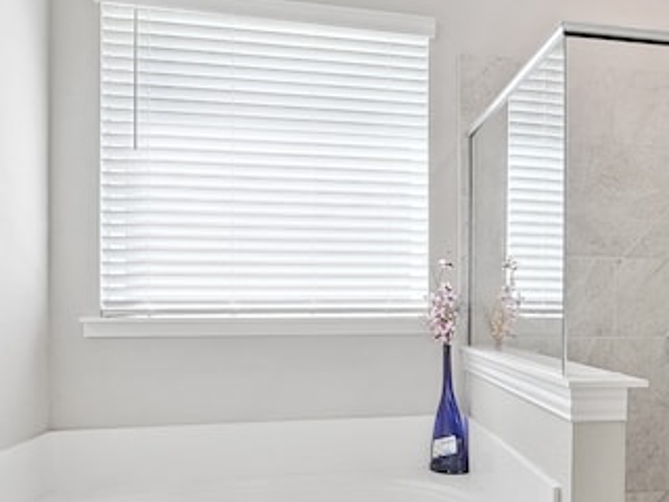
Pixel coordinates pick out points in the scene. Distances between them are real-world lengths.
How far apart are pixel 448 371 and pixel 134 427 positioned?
1.03 m

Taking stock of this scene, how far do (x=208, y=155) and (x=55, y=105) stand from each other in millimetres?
478

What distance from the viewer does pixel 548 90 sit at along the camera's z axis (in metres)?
1.71

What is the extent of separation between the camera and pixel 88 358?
7.57 feet

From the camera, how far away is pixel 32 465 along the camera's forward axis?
2146 millimetres

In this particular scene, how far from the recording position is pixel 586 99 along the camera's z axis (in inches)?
75.1

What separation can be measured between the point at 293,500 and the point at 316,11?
1603 millimetres

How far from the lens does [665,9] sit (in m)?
2.45

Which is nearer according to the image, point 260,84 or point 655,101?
point 655,101

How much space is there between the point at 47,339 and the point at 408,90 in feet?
4.68

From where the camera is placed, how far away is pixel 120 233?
2.32m

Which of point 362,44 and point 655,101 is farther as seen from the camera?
point 362,44

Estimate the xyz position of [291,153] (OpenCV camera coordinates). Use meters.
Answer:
(-0.13, -0.32, 2.34)

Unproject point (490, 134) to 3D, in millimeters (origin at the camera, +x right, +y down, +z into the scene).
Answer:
(509, -377, 2135)

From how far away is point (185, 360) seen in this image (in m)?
2.31

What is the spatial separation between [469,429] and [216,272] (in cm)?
99

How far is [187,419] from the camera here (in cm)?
230

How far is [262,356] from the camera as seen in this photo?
2318 mm

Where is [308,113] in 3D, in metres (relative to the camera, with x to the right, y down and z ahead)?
(-0.07, -0.46, 2.36)

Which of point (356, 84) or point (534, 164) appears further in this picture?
point (356, 84)

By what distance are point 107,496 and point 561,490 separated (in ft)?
4.69
